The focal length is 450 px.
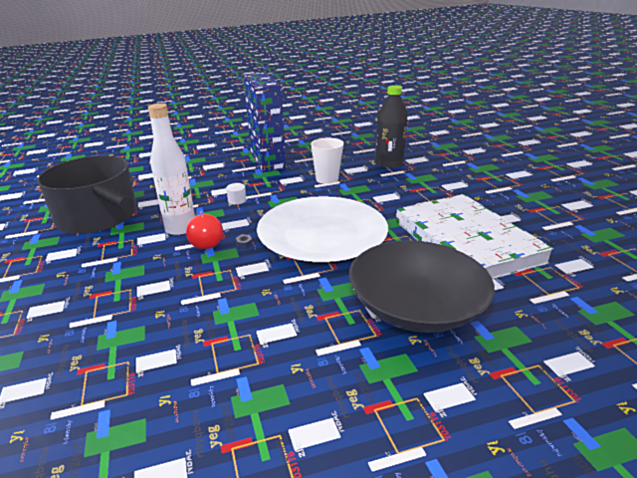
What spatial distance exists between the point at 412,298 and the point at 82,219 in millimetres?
611

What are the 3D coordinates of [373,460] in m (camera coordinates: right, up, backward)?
(0.053, -0.216, -0.446)

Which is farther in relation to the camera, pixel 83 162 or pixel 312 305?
pixel 83 162

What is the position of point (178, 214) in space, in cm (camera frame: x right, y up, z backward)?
(-25.5, 4.5, -80.1)

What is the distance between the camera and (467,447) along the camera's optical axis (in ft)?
1.510

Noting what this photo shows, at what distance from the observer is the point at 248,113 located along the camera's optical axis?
1111mm

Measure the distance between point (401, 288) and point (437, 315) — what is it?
7.0cm

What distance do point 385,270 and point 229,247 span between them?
27.6cm

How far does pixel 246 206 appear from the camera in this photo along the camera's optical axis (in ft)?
3.001

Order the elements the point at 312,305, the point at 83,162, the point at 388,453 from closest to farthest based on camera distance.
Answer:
the point at 388,453 < the point at 312,305 < the point at 83,162

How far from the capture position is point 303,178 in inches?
40.54

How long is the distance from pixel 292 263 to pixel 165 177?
0.267 m

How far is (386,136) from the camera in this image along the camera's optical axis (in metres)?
1.038

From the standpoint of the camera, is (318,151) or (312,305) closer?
(312,305)

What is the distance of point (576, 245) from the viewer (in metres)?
0.777

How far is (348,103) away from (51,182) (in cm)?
102.1

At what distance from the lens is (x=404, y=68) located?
2.045 meters

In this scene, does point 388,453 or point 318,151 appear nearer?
point 388,453

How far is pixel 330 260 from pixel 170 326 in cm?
26.0

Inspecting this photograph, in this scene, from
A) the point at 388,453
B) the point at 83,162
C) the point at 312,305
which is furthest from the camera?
the point at 83,162

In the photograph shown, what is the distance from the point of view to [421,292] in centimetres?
66.6

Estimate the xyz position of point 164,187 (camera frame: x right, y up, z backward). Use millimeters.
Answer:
(-271, 90, -772)

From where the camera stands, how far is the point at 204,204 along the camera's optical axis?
0.925 m
